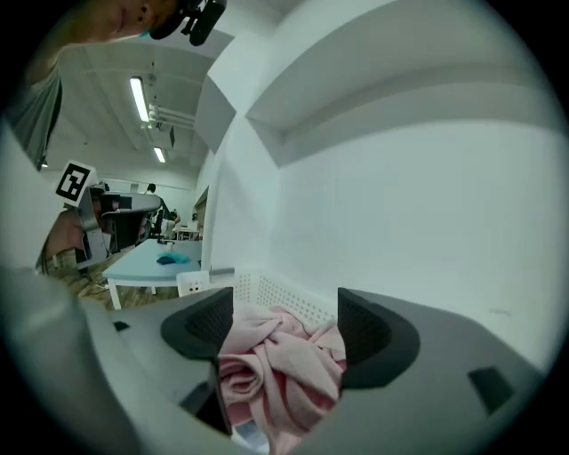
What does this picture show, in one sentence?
It shows a gripper's view of pink fabric in front of a white perforated container, with a bright room in the background.

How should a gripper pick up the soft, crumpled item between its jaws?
Pinch a raised fold gently but firmly and lift slowly so it doesn't snag on anything nearby.

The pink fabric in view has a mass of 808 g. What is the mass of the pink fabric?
The pink fabric has a mass of 808 g.

From where this photo was taken, how far away is the point at (268,294)?
38.2 cm.

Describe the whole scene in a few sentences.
A wide fisheye view looks past two dark gripper fingers at a crumpled heap of pink fabric, with a white perforated container behind it. White walls rise on the right, while on the left a room with ceiling lights holds a table with a blue item on it. Part of a person's face is visible at the top left, along with a black-and-white square marker lower down.

